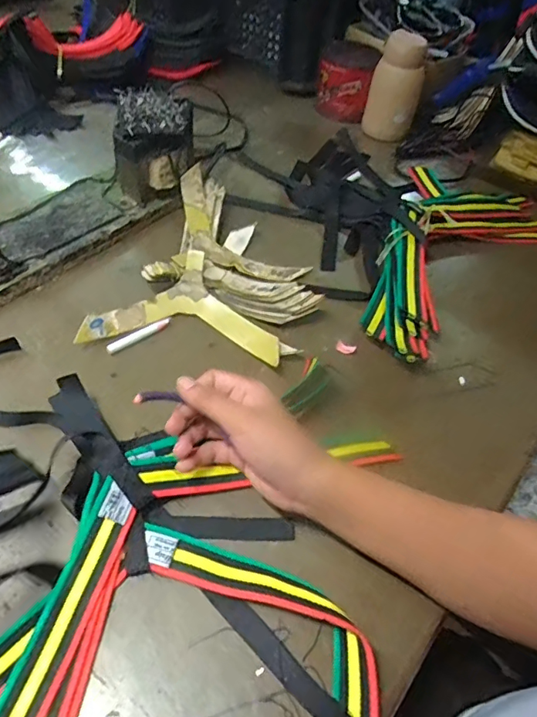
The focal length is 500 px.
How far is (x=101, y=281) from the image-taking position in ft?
1.795

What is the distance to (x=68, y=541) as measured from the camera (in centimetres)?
35.1

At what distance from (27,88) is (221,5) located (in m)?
0.365

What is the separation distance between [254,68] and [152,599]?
0.818m

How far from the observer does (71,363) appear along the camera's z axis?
0.458 meters

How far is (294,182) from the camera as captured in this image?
2.261ft

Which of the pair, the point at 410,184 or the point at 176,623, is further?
the point at 410,184

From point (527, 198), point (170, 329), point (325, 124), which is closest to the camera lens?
point (170, 329)

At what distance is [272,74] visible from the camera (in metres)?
0.833

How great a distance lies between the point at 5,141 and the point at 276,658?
0.744 meters

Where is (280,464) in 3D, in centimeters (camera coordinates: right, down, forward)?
(0.8, 7.0, 32.7)

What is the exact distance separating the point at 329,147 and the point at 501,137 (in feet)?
0.900

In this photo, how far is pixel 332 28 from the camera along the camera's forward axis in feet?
2.600

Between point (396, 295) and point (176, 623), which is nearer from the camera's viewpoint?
point (176, 623)

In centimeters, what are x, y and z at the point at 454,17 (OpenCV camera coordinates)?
(28.8, -52.8, 77.4)

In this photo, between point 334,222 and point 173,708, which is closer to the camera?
point 173,708

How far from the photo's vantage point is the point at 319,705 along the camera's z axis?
1.003ft

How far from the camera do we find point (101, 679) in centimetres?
30.9

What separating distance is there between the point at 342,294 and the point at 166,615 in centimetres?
35.6

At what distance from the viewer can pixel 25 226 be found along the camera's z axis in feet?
1.828

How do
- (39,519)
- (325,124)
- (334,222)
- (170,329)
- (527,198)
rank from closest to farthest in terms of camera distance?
(39,519) → (170,329) → (334,222) → (527,198) → (325,124)

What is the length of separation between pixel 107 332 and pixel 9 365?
0.090 metres

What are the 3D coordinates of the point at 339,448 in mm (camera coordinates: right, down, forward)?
(62, 78, 431)
